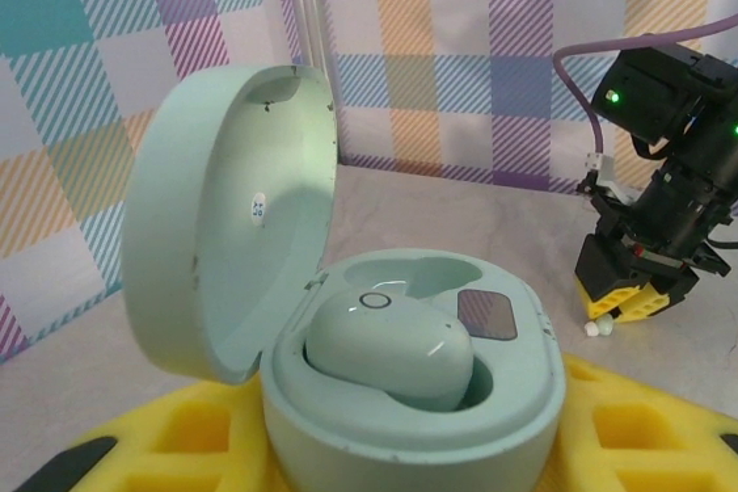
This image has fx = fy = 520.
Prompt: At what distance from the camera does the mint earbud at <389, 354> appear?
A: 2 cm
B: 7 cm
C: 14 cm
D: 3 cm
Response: B

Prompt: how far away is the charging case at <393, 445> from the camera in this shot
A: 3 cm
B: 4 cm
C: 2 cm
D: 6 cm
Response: D

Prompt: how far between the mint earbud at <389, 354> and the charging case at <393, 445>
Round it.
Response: 1 cm.

